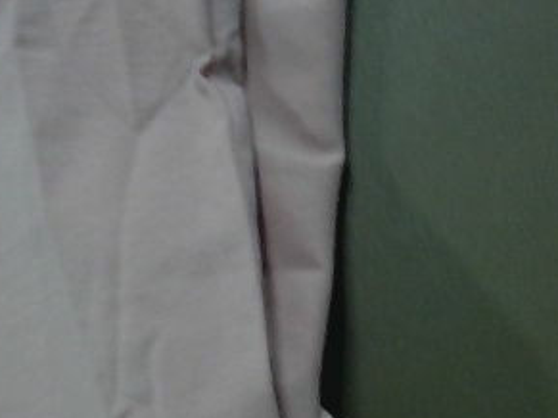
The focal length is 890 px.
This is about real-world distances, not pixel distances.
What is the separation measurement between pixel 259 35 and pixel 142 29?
0.096ft

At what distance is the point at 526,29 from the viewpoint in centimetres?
20.9

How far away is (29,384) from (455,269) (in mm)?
104

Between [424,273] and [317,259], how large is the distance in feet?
0.081

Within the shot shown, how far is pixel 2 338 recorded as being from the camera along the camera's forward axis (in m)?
0.213

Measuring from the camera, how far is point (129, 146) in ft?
0.709

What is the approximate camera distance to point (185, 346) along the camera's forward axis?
8.01 inches

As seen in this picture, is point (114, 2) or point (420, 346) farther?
point (114, 2)

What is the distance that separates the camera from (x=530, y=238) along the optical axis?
0.663ft

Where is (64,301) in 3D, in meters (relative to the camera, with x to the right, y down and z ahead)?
(-0.052, 0.022, 0.212)

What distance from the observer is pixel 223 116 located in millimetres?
213

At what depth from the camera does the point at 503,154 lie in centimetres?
20.6

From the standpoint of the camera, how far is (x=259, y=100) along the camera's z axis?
0.701 ft

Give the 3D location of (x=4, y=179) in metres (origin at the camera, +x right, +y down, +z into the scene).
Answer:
(-0.068, -0.007, 0.219)

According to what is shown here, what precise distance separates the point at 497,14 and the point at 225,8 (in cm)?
6.4

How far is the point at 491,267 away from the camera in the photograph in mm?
202

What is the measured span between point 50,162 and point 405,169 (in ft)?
0.283

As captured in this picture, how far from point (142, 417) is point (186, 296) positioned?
3.0 cm

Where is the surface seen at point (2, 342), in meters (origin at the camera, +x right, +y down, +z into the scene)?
(-0.067, 0.032, 0.213)

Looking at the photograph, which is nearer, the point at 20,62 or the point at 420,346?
the point at 420,346
